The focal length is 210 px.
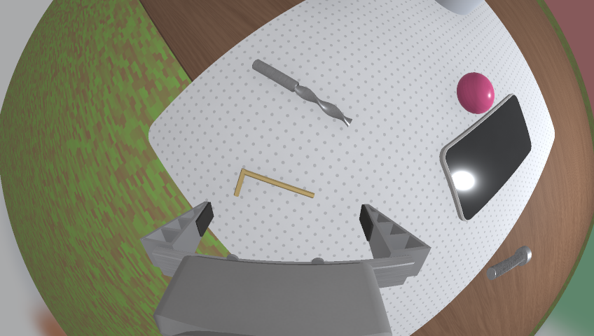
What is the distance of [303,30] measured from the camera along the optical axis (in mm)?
150

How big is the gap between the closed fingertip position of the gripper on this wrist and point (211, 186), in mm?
65

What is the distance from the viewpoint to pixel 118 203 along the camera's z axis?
928 millimetres

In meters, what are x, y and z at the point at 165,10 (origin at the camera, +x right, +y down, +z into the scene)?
(-0.139, -0.166, 0.151)

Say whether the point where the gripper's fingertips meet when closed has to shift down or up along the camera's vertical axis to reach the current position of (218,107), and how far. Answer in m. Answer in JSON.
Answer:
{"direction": "up", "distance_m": 0.076}

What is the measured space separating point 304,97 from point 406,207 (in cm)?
11.8

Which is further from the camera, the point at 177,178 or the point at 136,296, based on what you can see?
the point at 136,296

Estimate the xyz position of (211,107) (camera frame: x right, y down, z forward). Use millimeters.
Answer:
(-67, -47, 153)

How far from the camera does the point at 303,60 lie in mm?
152

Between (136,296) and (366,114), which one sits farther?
(136,296)

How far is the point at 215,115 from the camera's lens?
0.15 metres

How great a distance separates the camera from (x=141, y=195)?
0.92m

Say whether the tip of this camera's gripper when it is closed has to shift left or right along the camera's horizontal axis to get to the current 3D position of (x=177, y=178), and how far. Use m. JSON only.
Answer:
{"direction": "left", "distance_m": 0.090}

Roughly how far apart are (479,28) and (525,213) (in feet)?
0.79

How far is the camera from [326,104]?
0.480 feet

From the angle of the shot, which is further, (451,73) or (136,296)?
(136,296)

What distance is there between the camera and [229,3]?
151mm

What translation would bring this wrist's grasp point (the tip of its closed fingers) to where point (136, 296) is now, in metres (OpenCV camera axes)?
(-1.060, 0.825, 0.819)

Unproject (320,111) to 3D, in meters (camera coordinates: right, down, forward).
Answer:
(0.017, -0.042, 0.153)

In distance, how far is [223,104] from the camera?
153 mm

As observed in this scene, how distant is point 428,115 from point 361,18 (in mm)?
103

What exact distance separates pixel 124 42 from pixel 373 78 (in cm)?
159.4

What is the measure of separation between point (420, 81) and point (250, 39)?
14.8 centimetres

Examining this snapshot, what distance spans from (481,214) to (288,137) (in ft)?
0.67

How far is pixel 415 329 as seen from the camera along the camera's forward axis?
160mm
